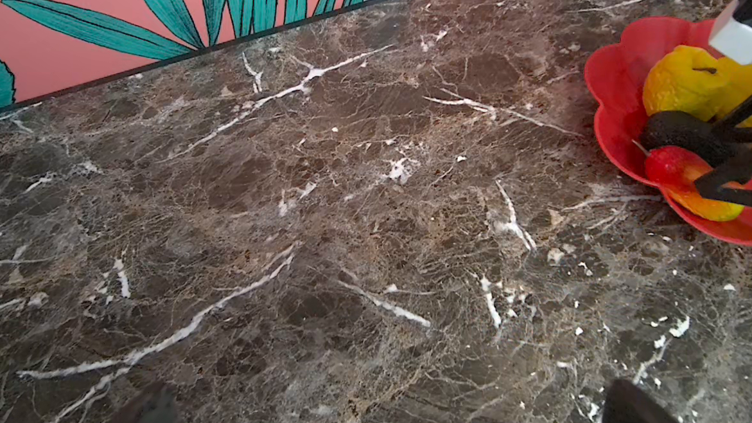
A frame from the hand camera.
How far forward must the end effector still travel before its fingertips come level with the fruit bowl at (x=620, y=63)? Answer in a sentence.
Projected onto the approach axis, the distance from the fingertips to the fruit bowl at (x=620, y=63) comes to 375 millimetres.
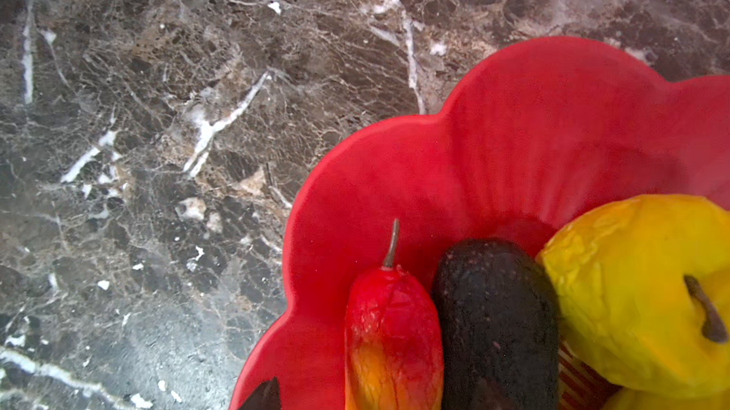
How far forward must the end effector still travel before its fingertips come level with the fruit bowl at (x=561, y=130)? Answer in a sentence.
Projected onto the approach axis, the distance from the fingertips to the fruit bowl at (x=561, y=130) comes to 80 millimetres.
